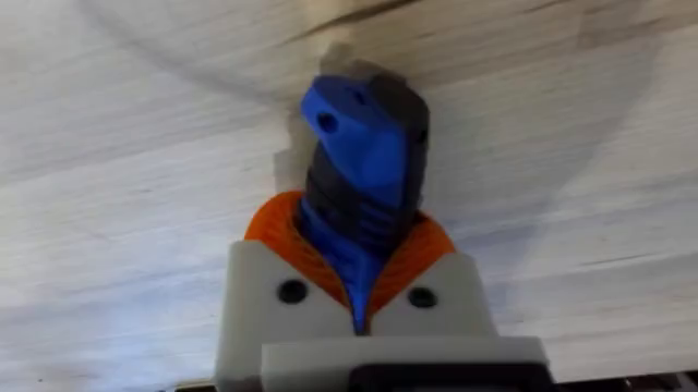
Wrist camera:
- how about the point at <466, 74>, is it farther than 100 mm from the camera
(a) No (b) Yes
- b
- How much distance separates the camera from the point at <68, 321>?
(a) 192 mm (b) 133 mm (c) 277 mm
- c
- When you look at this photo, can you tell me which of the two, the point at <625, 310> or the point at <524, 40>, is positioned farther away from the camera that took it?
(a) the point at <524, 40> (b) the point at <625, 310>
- b
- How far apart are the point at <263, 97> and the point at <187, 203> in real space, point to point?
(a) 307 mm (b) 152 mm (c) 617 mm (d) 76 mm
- d
